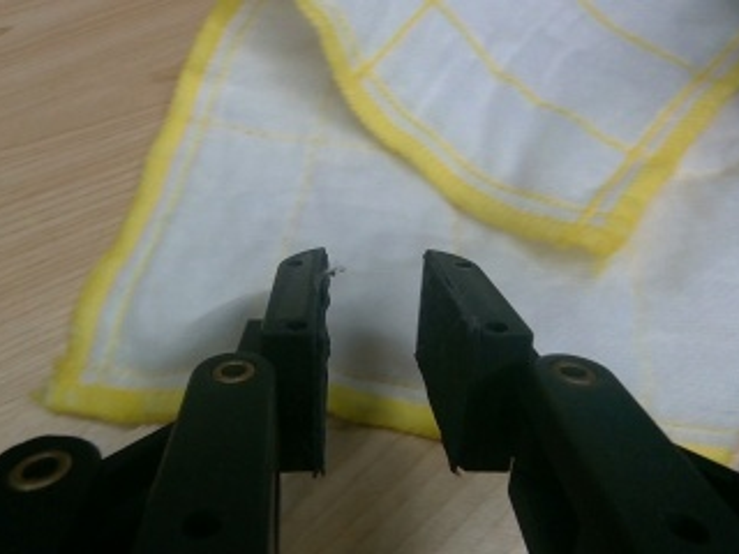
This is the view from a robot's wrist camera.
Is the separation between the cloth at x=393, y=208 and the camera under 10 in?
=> yes
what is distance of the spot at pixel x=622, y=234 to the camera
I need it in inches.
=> 6.1 in
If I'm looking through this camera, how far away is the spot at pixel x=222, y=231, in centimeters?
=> 14.3 cm
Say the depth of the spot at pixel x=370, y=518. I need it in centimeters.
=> 11.0 cm
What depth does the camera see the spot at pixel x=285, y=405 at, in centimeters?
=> 7.8 cm
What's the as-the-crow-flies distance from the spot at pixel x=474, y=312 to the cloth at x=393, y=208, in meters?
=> 0.081 m
